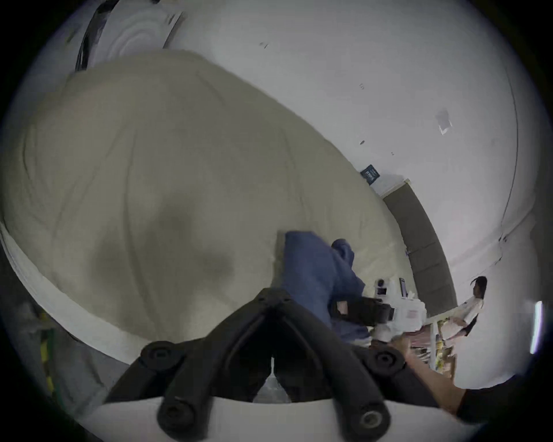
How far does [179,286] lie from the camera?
14.1cm

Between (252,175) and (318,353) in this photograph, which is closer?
(318,353)

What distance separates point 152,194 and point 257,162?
219 millimetres

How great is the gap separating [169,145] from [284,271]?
26.9 cm

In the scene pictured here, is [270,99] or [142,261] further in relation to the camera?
[270,99]

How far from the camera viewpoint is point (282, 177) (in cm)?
35.8

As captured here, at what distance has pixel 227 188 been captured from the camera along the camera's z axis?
9.58 inches

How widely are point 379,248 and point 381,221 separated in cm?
33.1

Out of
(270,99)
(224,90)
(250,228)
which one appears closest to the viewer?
(250,228)

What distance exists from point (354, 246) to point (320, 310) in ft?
0.920

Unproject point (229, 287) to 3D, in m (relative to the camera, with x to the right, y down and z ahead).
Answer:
(-0.056, 0.077, 0.176)

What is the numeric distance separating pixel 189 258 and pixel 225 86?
2.080 feet

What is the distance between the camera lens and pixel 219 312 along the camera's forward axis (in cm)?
15.4

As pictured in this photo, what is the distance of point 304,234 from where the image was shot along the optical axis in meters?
0.276

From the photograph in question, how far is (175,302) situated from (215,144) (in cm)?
26.6

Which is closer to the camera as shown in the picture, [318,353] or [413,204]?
[318,353]

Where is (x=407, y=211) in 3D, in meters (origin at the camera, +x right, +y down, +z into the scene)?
(1.084, -0.089, 1.074)

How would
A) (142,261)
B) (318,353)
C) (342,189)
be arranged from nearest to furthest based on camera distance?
(318,353)
(142,261)
(342,189)

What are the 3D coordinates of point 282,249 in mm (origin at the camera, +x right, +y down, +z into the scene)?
(9, 44, 258)

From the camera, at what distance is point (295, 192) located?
1.185ft

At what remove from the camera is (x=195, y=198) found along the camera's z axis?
0.201 meters

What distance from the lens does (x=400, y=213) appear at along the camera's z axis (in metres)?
1.125

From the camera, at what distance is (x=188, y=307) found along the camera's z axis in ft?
0.449
